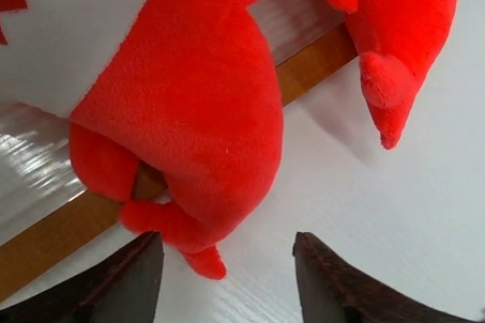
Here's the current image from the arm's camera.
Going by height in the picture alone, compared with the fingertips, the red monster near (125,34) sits higher.
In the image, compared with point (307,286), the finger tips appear higher.
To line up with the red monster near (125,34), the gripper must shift left.
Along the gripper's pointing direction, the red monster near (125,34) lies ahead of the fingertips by 4.1 cm.
